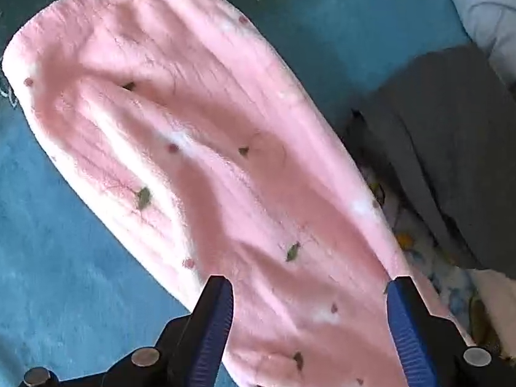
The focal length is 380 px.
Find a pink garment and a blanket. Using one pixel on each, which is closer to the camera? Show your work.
Pink garment: pixel (199, 160), depth ≈ 28.4 cm
Blanket: pixel (2, 234), depth ≈ 24.0 cm
Depths: 24.0 < 28.4
Closer: blanket
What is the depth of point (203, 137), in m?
0.292
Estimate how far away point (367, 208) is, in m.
0.333
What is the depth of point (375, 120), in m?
0.347
